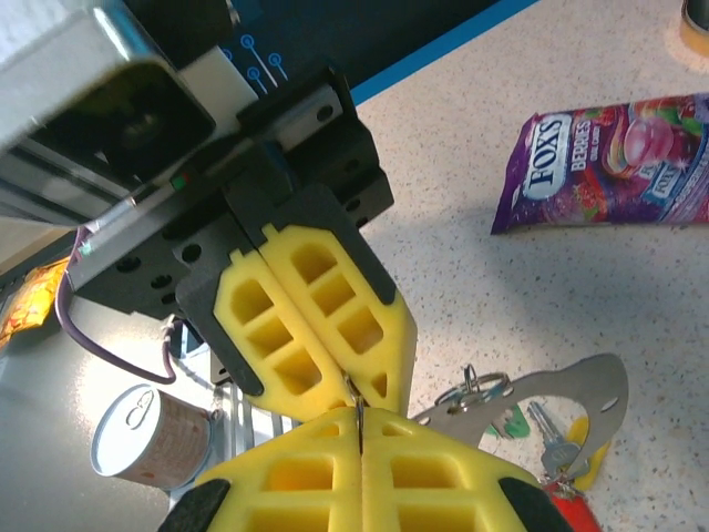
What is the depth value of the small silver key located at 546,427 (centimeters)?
It's roughly 27.3 cm from the lens.
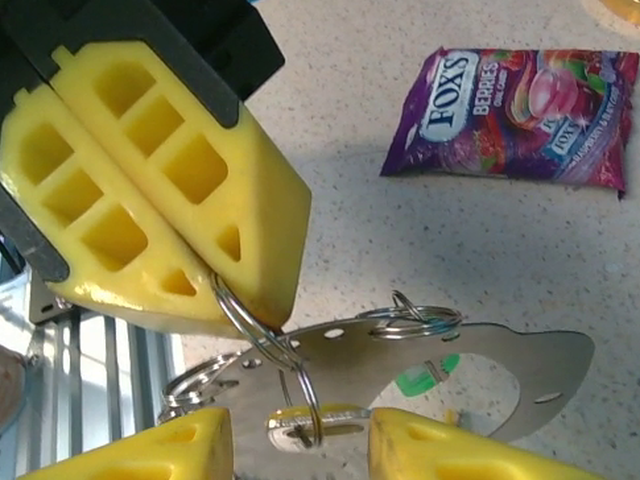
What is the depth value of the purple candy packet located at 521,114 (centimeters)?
It's roughly 37.2 cm from the lens.
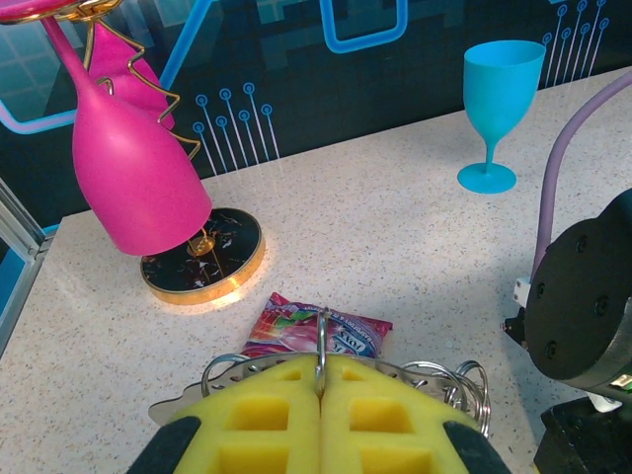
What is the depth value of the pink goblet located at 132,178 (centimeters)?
It's roughly 26.1 cm from the lens.
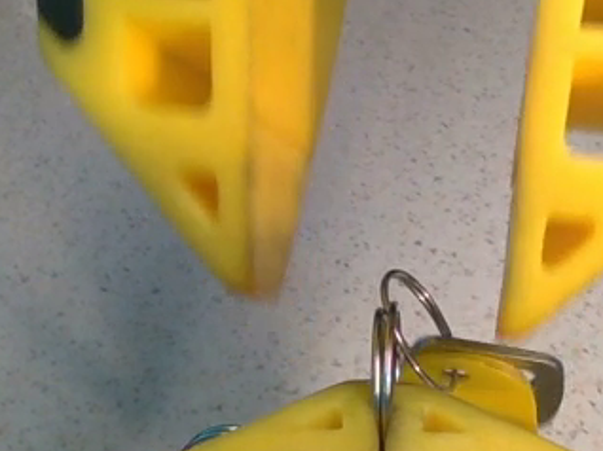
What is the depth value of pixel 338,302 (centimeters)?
It's roughly 38.0 cm from the lens.
